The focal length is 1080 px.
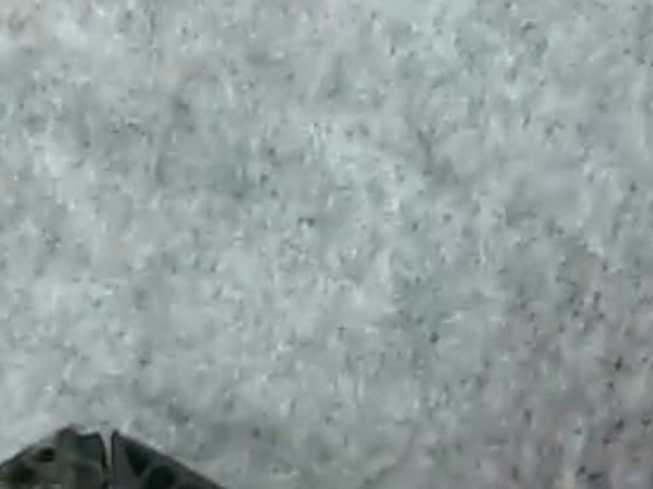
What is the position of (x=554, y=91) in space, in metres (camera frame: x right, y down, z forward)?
(0.030, -0.020, 0.153)

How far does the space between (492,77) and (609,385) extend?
4.4 cm

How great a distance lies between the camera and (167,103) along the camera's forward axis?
139 mm

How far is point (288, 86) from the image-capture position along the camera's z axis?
0.144 meters

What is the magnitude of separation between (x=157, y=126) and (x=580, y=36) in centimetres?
5.9

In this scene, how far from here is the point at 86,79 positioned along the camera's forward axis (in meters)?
0.137

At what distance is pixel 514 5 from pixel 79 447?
3.28 inches

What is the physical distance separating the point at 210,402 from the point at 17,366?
0.081 feet

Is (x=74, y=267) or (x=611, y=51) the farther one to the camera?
(x=611, y=51)

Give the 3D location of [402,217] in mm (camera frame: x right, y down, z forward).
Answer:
(10, -4, 145)

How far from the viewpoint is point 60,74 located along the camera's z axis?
13.6 cm

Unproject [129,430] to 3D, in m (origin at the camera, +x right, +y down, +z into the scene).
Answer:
(-0.025, 0.023, 0.133)

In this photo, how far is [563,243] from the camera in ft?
0.494

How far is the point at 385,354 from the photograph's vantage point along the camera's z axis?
143 millimetres

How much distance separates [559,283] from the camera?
15.0 centimetres

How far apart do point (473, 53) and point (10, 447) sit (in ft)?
0.263

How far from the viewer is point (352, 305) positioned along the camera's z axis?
142mm

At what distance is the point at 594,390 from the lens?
0.149 m
